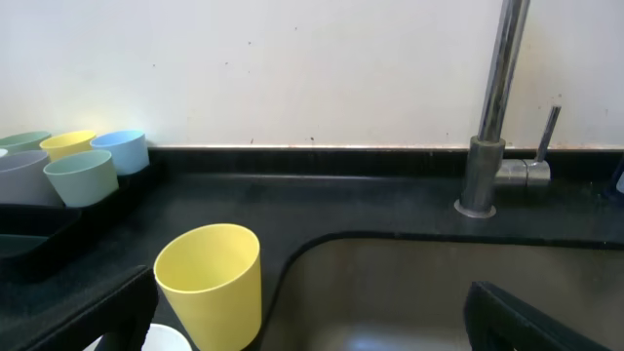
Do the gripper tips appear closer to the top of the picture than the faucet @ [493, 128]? No
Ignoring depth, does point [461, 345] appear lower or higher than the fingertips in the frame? Lower
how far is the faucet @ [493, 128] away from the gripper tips Approximately 33.9cm
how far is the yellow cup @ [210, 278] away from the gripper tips Approximately 18.9cm
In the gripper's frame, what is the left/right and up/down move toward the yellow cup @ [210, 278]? 8.5cm left, 11.9cm down
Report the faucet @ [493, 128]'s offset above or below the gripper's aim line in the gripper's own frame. 4.2cm down
